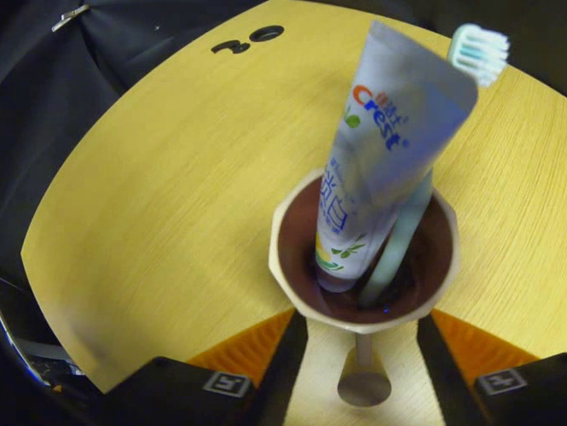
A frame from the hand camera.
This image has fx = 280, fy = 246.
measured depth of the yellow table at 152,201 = 29.4 centimeters
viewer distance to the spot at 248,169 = 26.7 centimeters
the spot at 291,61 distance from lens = 30.5 centimeters
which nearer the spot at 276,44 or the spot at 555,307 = The spot at 555,307
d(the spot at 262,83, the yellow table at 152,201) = 20.5 centimeters
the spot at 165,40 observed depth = 51.1 centimeters
